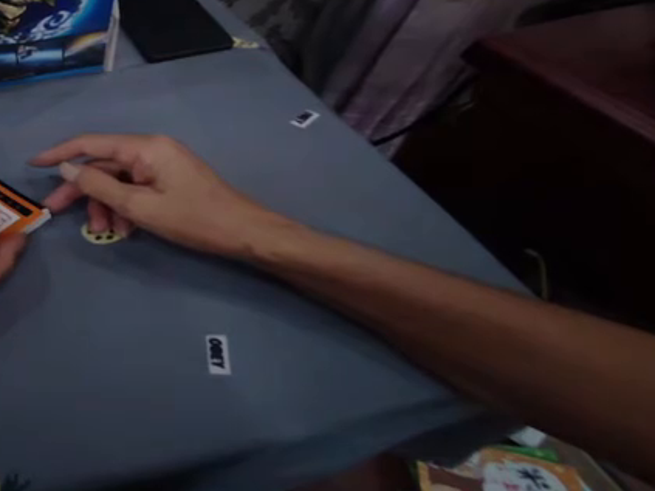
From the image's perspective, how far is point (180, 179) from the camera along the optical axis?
0.257 m

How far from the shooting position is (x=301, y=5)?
2.977 ft

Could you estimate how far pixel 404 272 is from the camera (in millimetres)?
294

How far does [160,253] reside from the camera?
0.309m

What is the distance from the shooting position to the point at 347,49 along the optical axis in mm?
983

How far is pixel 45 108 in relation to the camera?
1.062 feet

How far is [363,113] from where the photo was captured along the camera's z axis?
1.125 meters

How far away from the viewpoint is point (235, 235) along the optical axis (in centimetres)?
26.2

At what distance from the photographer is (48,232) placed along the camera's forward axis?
284mm
